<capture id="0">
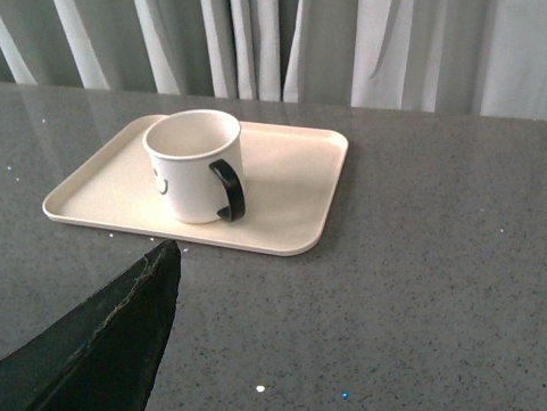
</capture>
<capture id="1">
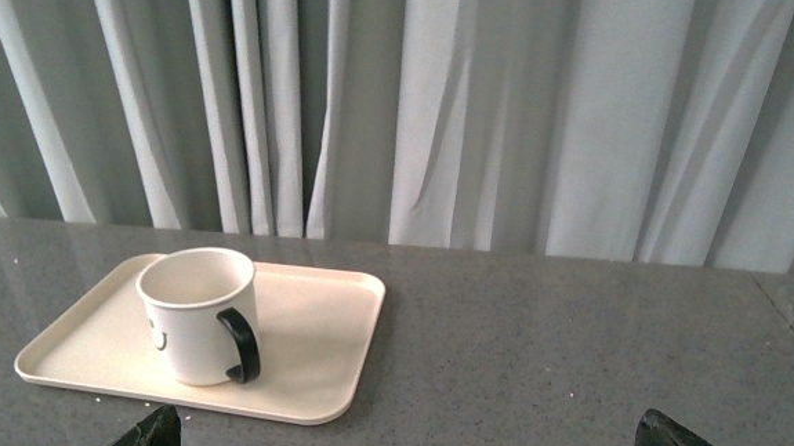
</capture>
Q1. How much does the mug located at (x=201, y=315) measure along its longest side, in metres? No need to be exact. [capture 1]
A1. 0.12m.

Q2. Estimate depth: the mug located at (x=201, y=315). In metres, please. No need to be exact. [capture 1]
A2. 0.42m.

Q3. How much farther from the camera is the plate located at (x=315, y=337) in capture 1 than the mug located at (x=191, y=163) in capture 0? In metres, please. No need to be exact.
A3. 0.11m.

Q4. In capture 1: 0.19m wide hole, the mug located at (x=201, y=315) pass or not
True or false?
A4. True.

